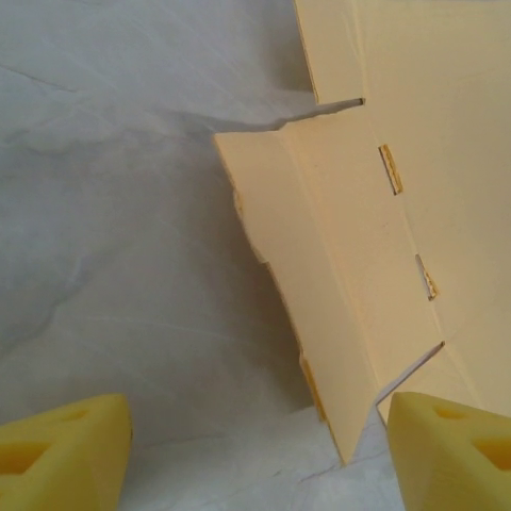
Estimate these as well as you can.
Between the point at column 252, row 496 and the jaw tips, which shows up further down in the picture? The point at column 252, row 496 is further down in the picture.
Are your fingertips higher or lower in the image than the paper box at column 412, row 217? In the image, the fingertips appear lower than the paper box at column 412, row 217.
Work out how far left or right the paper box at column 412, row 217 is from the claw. From here, 64 mm to the right.
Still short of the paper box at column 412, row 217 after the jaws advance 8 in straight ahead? no
